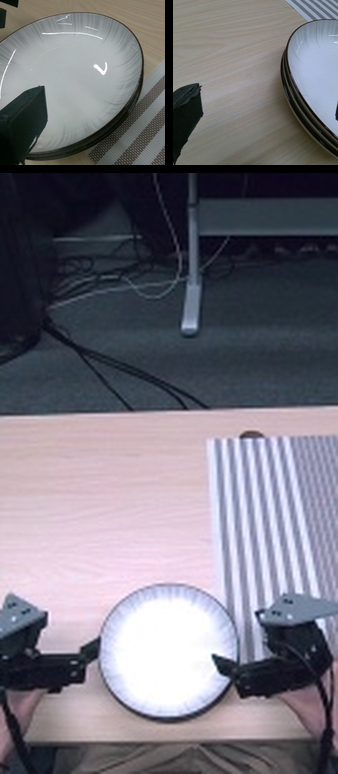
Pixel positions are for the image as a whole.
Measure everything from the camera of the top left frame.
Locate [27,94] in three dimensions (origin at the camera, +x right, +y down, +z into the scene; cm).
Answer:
(-2.8, 0.6, 8.1)

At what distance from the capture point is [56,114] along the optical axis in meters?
0.166

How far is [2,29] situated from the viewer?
1.093ft

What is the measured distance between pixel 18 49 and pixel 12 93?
2.44 inches

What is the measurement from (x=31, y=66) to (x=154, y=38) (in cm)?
18.2

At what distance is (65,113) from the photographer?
6.46 inches

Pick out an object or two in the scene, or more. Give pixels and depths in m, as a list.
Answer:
- plates (55, 75): 0.198 m

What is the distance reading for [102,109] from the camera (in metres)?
0.149

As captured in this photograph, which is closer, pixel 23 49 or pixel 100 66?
pixel 100 66

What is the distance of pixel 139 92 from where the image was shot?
129 mm

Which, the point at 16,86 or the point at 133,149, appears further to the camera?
the point at 16,86

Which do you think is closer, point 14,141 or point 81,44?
point 14,141

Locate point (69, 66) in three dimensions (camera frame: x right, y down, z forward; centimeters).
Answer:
(-1.6, -2.1, 20.0)

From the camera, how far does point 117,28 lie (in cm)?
17.6

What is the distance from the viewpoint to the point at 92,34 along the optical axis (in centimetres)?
20.3

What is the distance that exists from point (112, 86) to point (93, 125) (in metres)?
0.047

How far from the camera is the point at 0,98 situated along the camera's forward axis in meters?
0.184

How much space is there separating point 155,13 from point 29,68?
0.744 ft
